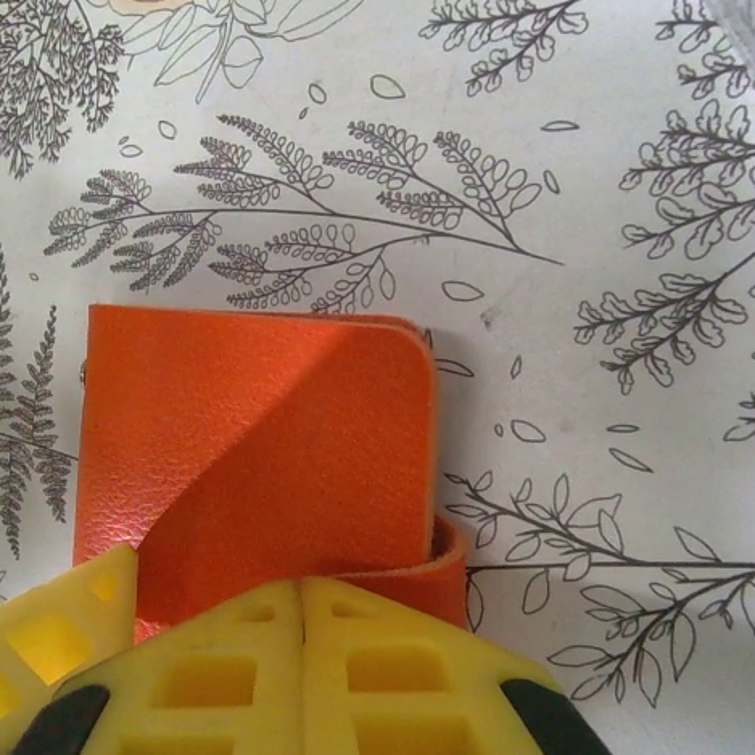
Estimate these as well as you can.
The card holder seen at 261,441: how do the jaws need to move on all three axes to get there? No need to be exact. Answer: 1 cm left, then 2 cm up, then 1 cm forward
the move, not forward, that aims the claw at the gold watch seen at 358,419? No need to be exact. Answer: This image doesn't seem to have a gold watch in it.
